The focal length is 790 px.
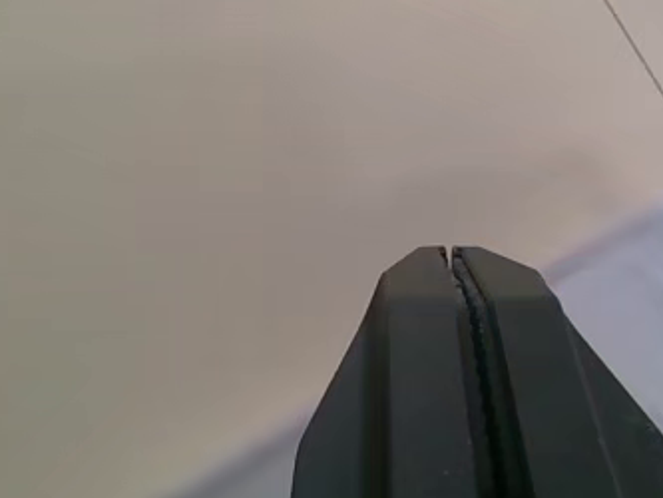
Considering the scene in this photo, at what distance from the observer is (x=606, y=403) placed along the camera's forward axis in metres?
0.068

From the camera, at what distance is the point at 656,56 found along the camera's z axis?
0.210m

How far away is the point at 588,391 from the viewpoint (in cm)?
6.7

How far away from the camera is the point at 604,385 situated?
2.76 inches

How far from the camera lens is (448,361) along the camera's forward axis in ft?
0.227

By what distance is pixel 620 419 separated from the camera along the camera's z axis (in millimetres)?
67

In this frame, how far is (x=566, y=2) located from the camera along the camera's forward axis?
8.17 inches

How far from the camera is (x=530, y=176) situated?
7.16 inches
